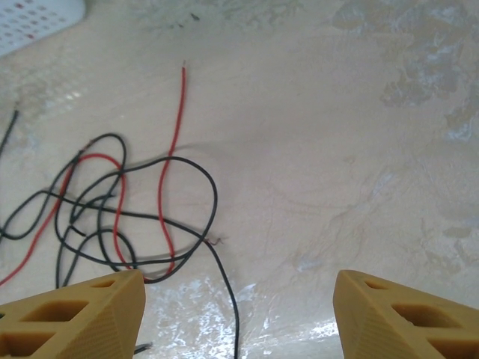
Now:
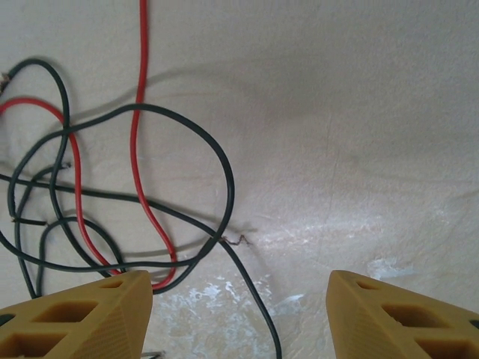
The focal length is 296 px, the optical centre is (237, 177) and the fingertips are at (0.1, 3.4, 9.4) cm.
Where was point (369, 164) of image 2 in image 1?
[291, 197]
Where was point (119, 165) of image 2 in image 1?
[148, 196]
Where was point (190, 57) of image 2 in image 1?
[200, 138]
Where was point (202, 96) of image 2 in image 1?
[205, 157]
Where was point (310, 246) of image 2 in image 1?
[260, 248]
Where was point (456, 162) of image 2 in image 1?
[333, 197]
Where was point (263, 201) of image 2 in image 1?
[233, 219]
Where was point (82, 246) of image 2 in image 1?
[107, 251]
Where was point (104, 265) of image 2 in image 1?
[122, 263]
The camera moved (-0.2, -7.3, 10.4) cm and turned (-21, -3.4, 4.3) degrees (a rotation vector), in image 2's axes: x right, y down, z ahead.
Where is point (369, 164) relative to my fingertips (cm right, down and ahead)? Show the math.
In image 1: (291, 197)
Lens distortion: small
With the camera's turn undone = (291, 197) rotated by (21, 3.4, -4.3) degrees = (310, 80)
Parallax in y = 80 - 164 = -84 px
Pixels from centre = 80 - 177 = -97 px
Depth = (focal length * move down - pixels from centre * move ahead) / parallax = (296 * (-7.3) - (-97) * 10.4) / (-84) = (-2160.8 - (-1008.8)) / (-84) = -1152 / (-84) = 13.7 cm
Right of the camera = (x - centre x) * depth / focal length = (369 - 237) * 13.7 / 296 = 6.1 cm
Down from the camera = (y - centre y) * depth / focal length = (164 - 177) * 13.7 / 296 = -0.6 cm
From the fingertips = (right, down, depth) - fingertips = (6.1, -0.6, 13.7) - (0.1, 3.4, 9.4) = (6.0, -4.0, 4.3) cm
Would closing now pinch that exact spot? no
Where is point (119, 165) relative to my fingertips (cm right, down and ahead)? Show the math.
In image 1: (148, 196)
Lens distortion: small
With the camera's turn undone = (148, 196) rotated by (21, 3.4, -4.3) degrees = (161, 92)
Parallax in y = 92 - 165 = -73 px
Pixels from centre = 92 - 177 = -85 px
Depth = (focal length * move down - pixels from centre * move ahead) / parallax = (296 * (-7.3) - (-85) * 10.4) / (-73) = (-2160.8 - (-884)) / (-73) = -1276.8 / (-73) = 17.5 cm
Right of the camera = (x - centre x) * depth / focal length = (119 - 237) * 17.5 / 296 = -7.0 cm
Down from the camera = (y - centre y) * depth / focal length = (165 - 177) * 17.5 / 296 = -0.7 cm
From the fingertips = (right, down, depth) - fingertips = (-7.0, -0.7, 17.5) - (0.1, 3.4, 9.4) = (-7.1, -4.1, 8.1) cm
Would closing now pinch that exact spot? no
